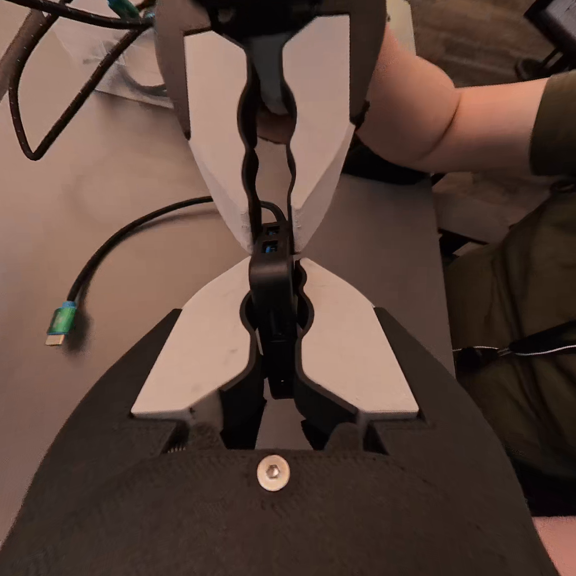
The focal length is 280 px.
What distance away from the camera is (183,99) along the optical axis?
11.2cm

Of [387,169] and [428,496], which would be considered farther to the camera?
[387,169]

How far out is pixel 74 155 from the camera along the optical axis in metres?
0.322

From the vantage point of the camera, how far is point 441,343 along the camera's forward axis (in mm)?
342

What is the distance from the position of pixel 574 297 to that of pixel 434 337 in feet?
0.482

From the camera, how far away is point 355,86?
106mm

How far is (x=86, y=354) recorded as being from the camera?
0.876 ft

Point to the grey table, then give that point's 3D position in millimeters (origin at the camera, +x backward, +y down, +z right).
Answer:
[58, 227], at (-295, -67, -250)

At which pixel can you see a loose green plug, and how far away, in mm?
(61,321), 251 mm

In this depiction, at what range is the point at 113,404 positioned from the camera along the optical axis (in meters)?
0.065

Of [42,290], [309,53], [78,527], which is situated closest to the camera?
[78,527]

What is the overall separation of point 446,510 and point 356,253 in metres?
0.325

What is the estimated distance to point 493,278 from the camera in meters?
0.404

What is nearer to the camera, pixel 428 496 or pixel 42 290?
pixel 428 496

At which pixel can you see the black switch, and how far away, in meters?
(270, 285), 0.088 meters

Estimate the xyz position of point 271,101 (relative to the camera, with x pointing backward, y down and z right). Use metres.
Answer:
(-0.150, -0.104, -0.009)

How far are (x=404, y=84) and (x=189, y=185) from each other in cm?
26.7

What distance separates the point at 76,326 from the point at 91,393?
26.1 centimetres

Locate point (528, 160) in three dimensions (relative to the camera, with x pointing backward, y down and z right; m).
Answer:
(-0.316, -0.146, 0.272)

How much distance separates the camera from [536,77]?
171.0 centimetres
